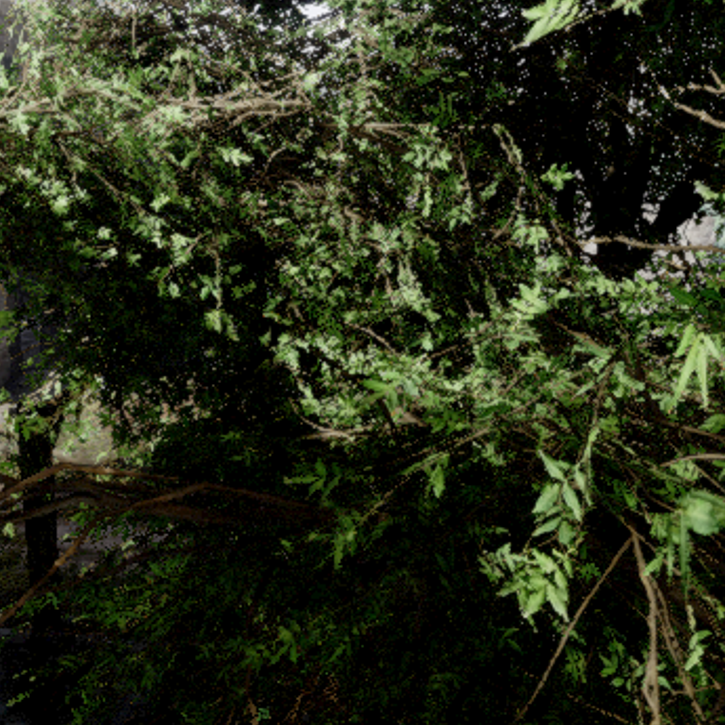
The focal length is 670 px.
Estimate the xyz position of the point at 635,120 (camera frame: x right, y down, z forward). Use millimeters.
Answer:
(2566, -2279, 6483)

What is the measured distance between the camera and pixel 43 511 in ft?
3.48

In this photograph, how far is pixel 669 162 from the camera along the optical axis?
5.57 metres

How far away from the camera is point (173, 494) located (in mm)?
1151

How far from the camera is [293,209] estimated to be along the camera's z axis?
359cm

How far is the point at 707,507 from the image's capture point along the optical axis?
2.28ft

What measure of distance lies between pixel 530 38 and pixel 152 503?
4.04 feet

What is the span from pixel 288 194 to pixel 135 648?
9.58 metres

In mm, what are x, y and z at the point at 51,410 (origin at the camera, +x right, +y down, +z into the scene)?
(-4084, 636, 8651)

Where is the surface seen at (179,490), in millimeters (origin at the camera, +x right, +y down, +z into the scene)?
(-324, 226, 1171)

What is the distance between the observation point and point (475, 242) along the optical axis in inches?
140

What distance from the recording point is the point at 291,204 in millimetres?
3523

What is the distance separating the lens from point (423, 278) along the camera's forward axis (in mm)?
3971

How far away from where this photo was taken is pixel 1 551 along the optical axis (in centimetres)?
1385
